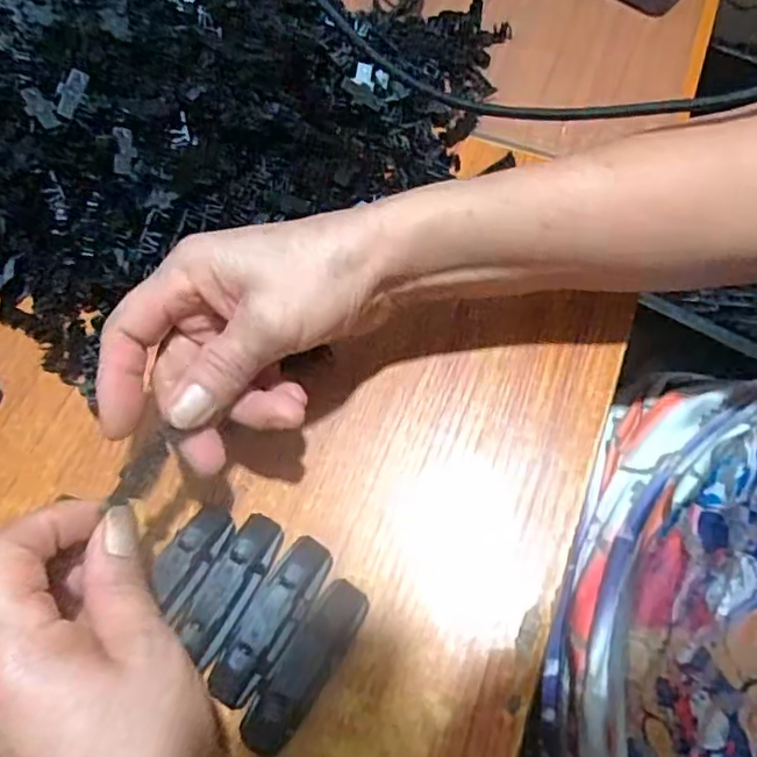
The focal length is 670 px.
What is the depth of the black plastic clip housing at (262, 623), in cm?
29.6
